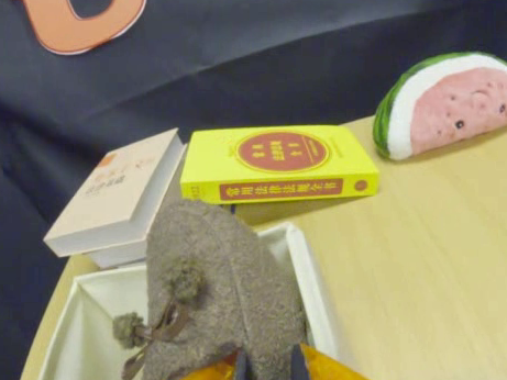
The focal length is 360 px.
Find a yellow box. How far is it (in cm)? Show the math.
Location: (294, 161)
Endpoints: (183, 168), (372, 159)
Span in the image = √((372 − 183)² + (168 − 159)²) = 189 px
Real span ≈ 26.2 cm
Depth = focal length × real span ÷ span in the image = 360 × 26.2 ÷ 189 = 49.9 cm
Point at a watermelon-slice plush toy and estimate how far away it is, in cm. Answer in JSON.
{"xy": [460, 96], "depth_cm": 46.5}
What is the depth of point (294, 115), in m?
0.787
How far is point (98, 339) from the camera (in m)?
0.248
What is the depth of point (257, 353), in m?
0.130
